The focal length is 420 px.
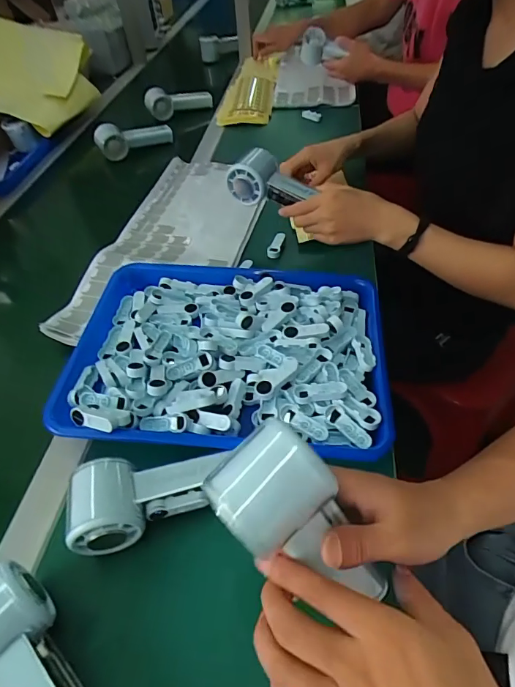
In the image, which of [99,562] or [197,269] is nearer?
[99,562]

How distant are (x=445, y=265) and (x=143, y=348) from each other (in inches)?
14.49

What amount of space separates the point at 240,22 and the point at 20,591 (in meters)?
1.17

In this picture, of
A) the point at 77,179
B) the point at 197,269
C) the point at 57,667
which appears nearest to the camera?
the point at 57,667

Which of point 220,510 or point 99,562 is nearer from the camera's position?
point 220,510

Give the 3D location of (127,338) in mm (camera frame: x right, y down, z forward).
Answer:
(-147, -5, 471)

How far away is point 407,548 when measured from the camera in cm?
25.1

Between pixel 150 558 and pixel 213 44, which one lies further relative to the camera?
pixel 213 44

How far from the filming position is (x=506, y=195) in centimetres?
56.6

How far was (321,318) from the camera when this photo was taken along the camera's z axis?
463 mm

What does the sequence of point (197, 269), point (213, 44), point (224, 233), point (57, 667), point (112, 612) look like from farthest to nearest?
point (213, 44)
point (224, 233)
point (197, 269)
point (112, 612)
point (57, 667)

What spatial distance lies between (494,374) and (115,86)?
114.6 centimetres

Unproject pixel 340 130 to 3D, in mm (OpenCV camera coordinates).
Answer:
(196, -503, 982)

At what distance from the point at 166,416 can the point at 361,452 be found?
0.18m

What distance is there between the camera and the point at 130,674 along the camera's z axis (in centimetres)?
29.8

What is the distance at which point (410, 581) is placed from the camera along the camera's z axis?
0.25 meters

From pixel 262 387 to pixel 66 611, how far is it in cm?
23.7

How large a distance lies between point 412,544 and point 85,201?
0.89m

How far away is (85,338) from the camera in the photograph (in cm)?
48.1

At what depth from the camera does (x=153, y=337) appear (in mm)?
474

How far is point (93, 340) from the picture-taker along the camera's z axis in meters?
0.48

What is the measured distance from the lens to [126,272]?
0.53 m

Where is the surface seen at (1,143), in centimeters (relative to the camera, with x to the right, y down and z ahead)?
(-50.0, -39.0, 81.5)
